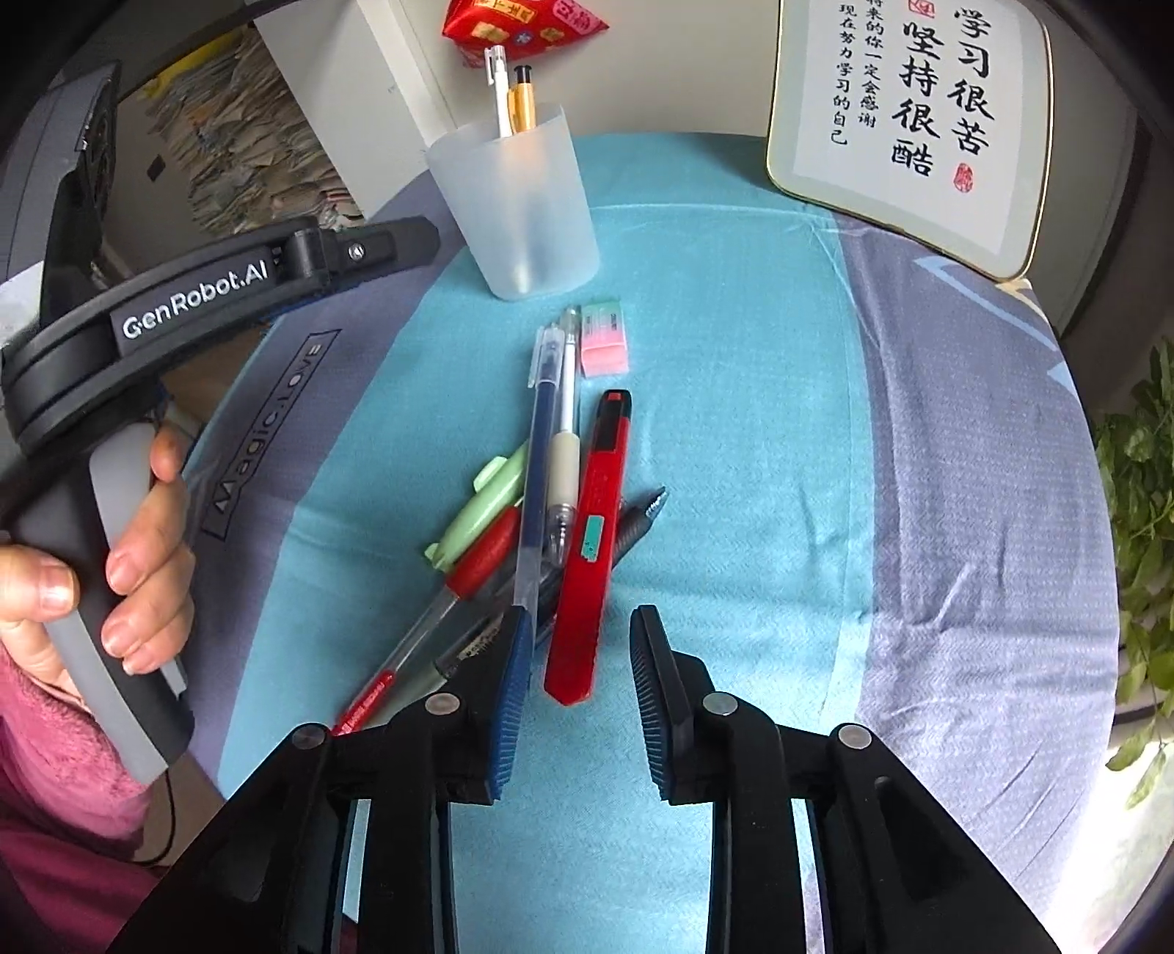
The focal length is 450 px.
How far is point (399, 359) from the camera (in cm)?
23.3
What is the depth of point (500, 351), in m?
0.215
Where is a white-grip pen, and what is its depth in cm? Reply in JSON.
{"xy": [563, 434], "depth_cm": 16.4}
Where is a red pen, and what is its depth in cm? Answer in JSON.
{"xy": [441, 610], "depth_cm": 15.3}
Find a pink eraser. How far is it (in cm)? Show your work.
Pixel: (604, 342)
Edges: (579, 341), (626, 337)
Size in pixels = √((626 - 579)² + (341 - 337)²) = 47 px
Actual size ≈ 2.0 cm
Depth = focal length · actual size / size in pixels = 450 · 2.0 / 47 = 19.1 cm
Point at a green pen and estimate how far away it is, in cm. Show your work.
Pixel: (485, 507)
Edges: (430, 563), (527, 456)
Size in pixels = √((527 - 430)² + (563 - 456)²) = 144 px
Actual size ≈ 5.4 cm
Depth = focal length · actual size / size in pixels = 450 · 5.4 / 144 = 16.9 cm
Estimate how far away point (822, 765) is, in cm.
6.1
